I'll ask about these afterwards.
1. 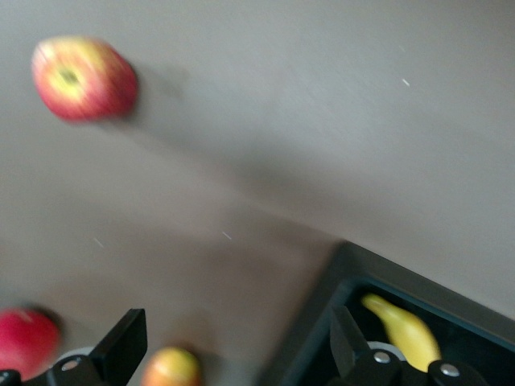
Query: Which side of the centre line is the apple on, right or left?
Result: left
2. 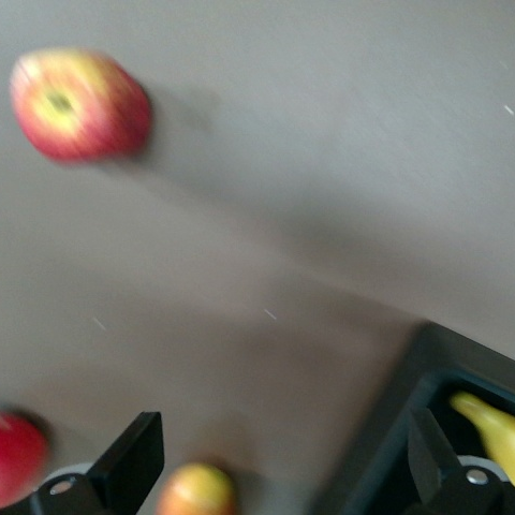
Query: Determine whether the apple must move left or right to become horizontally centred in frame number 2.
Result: right
